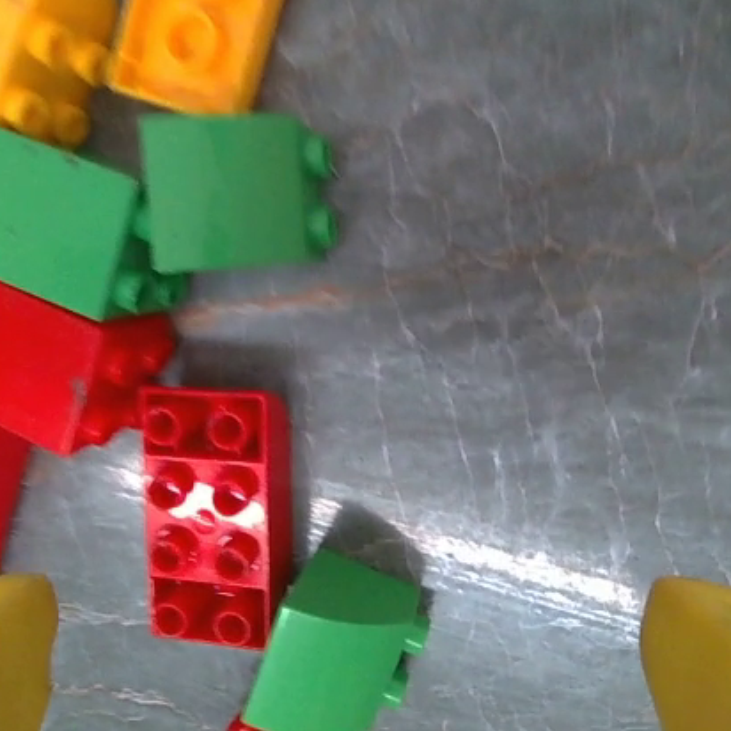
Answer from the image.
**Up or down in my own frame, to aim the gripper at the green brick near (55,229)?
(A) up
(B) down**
A

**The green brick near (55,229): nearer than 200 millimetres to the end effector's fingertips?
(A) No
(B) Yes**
B

